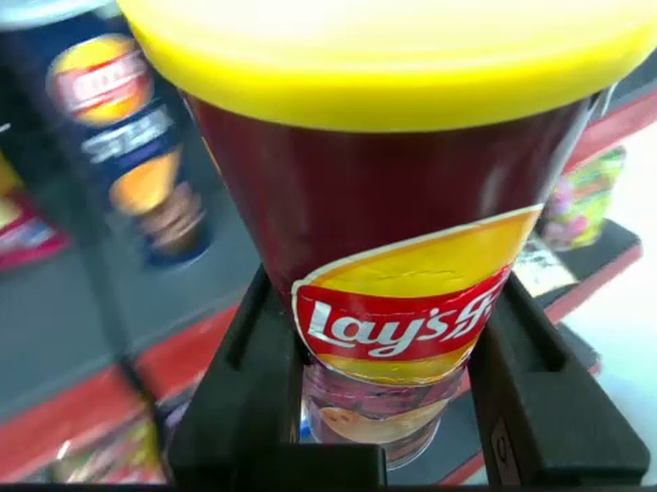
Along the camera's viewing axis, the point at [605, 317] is 49.6 inches out.
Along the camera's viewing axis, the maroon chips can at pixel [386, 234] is 2.2 inches out.
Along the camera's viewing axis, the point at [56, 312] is 13.4 inches out.
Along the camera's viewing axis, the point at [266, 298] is 3.8 inches out.
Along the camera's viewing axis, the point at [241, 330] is 3.5 inches out.
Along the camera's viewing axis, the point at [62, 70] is 9.4 inches out.
